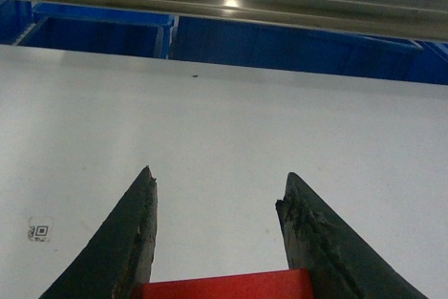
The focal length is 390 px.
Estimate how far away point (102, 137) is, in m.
0.365
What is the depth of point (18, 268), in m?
0.265
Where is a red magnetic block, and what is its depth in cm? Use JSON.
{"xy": [227, 294], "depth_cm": 6.7}
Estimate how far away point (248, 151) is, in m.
0.372
